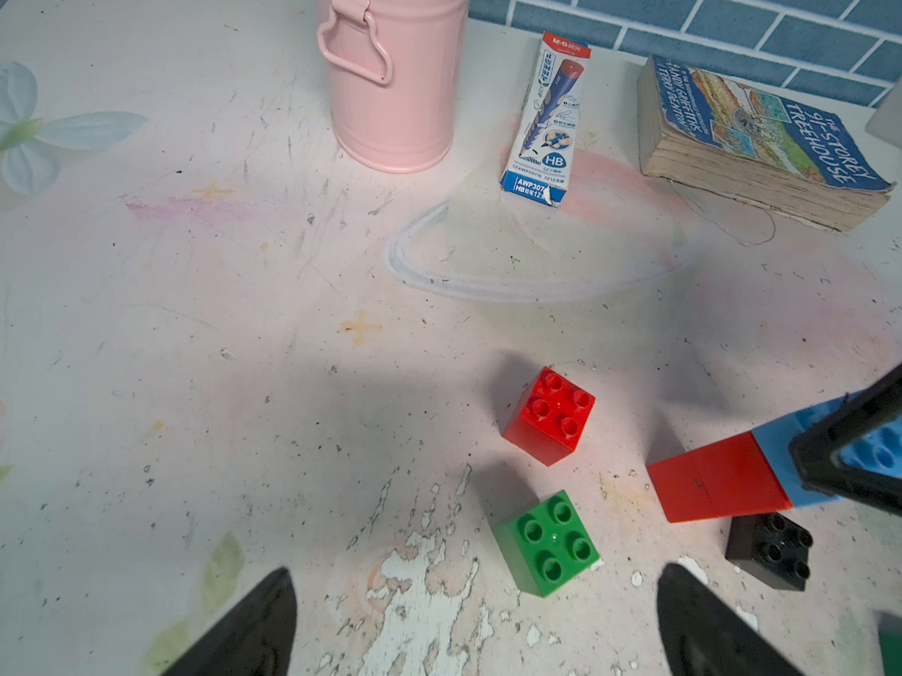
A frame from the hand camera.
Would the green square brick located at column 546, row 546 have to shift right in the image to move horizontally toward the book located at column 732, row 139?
yes
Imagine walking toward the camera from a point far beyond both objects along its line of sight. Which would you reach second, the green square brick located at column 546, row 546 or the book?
the green square brick
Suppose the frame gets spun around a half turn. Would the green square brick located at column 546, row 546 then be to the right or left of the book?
right
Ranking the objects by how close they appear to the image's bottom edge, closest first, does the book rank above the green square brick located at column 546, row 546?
no
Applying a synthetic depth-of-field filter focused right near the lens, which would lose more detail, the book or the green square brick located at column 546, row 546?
the book
